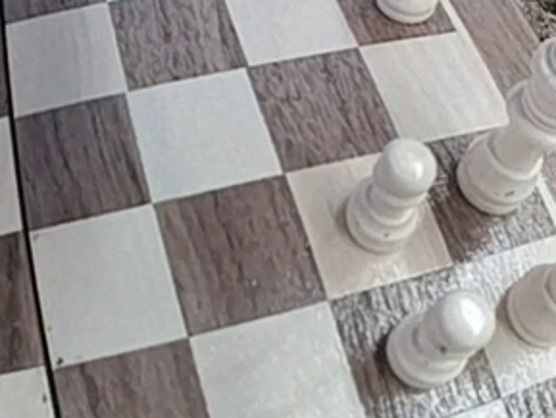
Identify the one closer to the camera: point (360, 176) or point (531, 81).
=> point (531, 81)
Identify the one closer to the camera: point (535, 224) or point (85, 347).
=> point (85, 347)
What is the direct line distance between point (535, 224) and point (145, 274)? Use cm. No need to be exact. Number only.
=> 9
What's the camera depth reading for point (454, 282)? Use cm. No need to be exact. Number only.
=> 14
